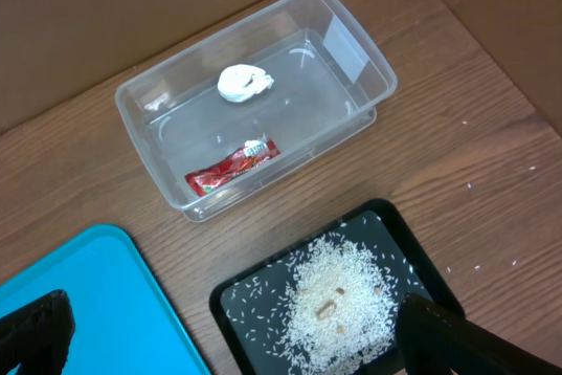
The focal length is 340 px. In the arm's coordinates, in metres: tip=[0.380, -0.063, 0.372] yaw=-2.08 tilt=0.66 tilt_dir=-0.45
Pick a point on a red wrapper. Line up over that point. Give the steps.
Red wrapper: at (260, 150)
Where the gripper would land: (246, 273)
Offset right in the image ≈ 0.020 m
Offset up in the image ≈ 0.173 m
Image right, in the arm's axes = (cos(yaw), sin(yaw)) = (cos(-2.08), sin(-2.08)) = (-0.487, -0.873)
Image up, in the arm's axes = (-sin(yaw), cos(yaw)) = (0.873, -0.487)
Move = offset right × image right + offset up × image up = 0.020 × (-0.487, -0.873) + 0.173 × (0.873, -0.487) = (0.141, -0.102) m
New position = tip + move = (0.380, -0.063) + (0.141, -0.102) = (0.521, -0.165) m
Distance to move = √(0.141² + (-0.102)²) = 0.174 m
Lined up already (within 0.02 m)? 0.174 ≥ 0.02, so no
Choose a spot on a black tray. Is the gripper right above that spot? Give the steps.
Black tray: at (376, 227)
Where the gripper would land: (246, 273)
Offset right in the image ≈ 0.180 m
Offset up in the image ≈ 0.063 m
Image right, in the arm's axes = (cos(yaw), sin(yaw)) = (cos(-2.08), sin(-2.08)) = (-0.487, -0.873)
Image up, in the arm's axes = (-sin(yaw), cos(yaw)) = (0.873, -0.487)
Move = offset right × image right + offset up × image up = 0.180 × (-0.487, -0.873) + 0.063 × (0.873, -0.487) = (-0.033, -0.188) m
New position = tip + move = (0.380, -0.063) + (-0.033, -0.188) = (0.347, -0.251) m
Distance to move = √((-0.033)² + (-0.188)²) = 0.191 m
Lined up (within 0.02 m)? 0.191 ≥ 0.02, so no
